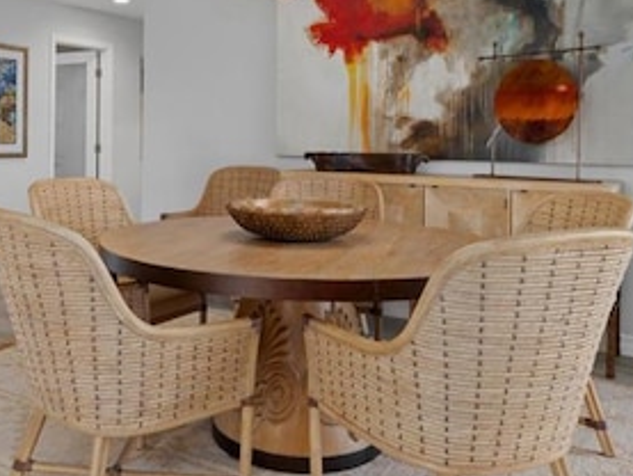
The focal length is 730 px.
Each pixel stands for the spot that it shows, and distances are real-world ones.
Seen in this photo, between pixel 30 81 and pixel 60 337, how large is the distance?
4648 mm

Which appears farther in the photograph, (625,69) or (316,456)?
(625,69)

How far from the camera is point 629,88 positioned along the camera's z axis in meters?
3.67

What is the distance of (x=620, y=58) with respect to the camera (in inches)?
144

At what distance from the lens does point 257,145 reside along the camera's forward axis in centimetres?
470

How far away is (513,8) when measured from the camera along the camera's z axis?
383cm

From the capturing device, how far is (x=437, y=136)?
4.06m

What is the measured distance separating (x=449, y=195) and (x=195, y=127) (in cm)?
197

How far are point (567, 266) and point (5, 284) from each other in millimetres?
1309

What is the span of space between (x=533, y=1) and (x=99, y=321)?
296cm

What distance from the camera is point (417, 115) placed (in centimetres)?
411

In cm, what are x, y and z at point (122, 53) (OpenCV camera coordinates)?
(-191, -180, 683)

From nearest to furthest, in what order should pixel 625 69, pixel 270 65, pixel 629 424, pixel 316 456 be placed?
1. pixel 316 456
2. pixel 629 424
3. pixel 625 69
4. pixel 270 65

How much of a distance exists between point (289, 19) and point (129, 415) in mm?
3165

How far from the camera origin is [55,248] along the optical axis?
5.42ft

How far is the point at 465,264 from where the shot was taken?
151 centimetres

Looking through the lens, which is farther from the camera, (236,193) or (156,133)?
(156,133)

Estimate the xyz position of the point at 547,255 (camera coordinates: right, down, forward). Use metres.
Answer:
(0.44, 0.02, 1.54)

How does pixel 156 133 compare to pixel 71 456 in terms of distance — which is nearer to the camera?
pixel 71 456

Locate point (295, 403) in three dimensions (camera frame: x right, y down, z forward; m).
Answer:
(-0.08, 0.52, 2.42)

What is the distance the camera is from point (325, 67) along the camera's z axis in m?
4.34

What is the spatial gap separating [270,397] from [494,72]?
2270mm

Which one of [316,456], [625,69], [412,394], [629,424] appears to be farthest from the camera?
[625,69]
